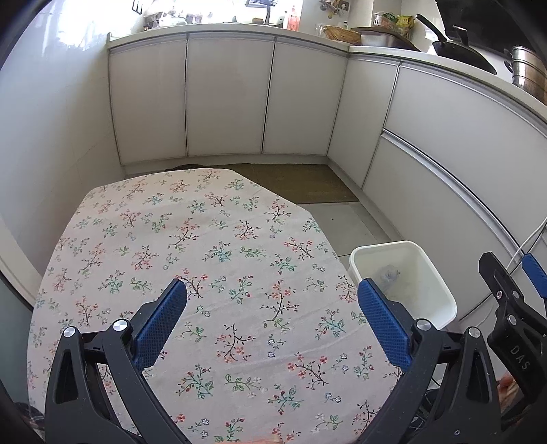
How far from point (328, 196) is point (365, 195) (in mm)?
188

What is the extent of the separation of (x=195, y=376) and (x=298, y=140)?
3.749 feet

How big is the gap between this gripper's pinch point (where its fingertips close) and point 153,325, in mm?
79

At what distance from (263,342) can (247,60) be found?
40.79 inches

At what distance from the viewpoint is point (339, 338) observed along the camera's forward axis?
0.843 ft

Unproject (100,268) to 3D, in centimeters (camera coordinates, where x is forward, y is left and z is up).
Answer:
(27.9, 31.2, -8.2)

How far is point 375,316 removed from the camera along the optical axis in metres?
0.08

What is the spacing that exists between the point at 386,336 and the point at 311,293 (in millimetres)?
250

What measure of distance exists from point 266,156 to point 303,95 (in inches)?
15.62

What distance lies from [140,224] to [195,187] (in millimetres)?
168

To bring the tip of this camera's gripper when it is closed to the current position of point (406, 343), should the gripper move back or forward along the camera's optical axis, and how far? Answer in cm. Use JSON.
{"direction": "back", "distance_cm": 7.4}

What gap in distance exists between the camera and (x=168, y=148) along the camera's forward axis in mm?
938

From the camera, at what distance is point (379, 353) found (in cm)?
23.7

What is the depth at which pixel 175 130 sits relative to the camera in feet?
2.91

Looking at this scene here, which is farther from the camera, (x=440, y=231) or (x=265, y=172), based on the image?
(x=265, y=172)

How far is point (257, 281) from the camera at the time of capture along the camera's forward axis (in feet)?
1.05

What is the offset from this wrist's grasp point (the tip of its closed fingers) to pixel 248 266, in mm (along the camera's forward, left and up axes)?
(209, 41, -37)

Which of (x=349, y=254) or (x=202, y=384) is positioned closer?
(x=202, y=384)

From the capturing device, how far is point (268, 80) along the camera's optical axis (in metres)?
0.84

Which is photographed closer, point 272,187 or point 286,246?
point 286,246

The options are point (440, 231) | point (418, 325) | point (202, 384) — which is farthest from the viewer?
point (440, 231)

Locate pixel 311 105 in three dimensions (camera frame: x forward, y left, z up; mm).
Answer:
(973, -200, 622)

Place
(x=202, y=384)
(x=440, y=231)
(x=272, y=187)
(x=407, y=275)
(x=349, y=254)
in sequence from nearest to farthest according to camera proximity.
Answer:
(x=202, y=384), (x=407, y=275), (x=440, y=231), (x=349, y=254), (x=272, y=187)

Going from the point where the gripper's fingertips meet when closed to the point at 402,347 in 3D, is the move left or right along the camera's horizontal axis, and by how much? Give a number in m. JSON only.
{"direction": "right", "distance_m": 0.049}

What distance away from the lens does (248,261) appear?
0.35 meters

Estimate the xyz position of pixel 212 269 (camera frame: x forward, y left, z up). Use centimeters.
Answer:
(32.5, 9.9, -7.5)

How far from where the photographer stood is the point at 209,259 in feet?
1.11
